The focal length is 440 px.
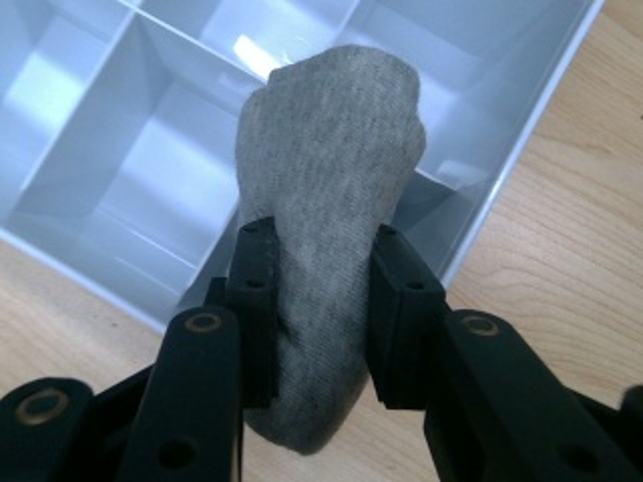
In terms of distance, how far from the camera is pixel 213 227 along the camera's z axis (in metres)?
0.191

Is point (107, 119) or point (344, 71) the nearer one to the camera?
point (344, 71)

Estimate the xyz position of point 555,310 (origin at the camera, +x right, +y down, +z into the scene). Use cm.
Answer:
(10.5, 3.1, 20.7)

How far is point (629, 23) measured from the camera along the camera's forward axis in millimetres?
217

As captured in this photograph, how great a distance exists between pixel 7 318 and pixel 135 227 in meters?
0.070

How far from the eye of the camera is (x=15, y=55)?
0.177m

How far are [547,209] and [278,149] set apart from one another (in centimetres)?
16.1

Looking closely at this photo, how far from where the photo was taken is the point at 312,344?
0.085 meters

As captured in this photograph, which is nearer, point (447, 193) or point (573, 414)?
point (573, 414)

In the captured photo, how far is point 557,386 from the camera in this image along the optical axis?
59 mm

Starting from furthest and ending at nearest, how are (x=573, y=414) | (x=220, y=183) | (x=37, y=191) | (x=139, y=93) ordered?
(x=220, y=183) > (x=139, y=93) > (x=37, y=191) > (x=573, y=414)

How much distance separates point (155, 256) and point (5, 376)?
0.089 metres

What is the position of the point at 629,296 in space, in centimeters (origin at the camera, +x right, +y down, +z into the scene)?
(13.9, 2.5, 21.1)

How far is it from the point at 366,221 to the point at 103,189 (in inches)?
5.57

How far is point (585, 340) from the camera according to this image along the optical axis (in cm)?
20.8

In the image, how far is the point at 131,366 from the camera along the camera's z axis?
0.610 ft

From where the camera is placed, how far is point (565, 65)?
0.124 m

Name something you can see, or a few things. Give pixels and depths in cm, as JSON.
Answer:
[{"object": "tray", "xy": [513, 149], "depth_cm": 12.3}, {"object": "grey sock", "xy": [328, 189], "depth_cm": 8.7}]
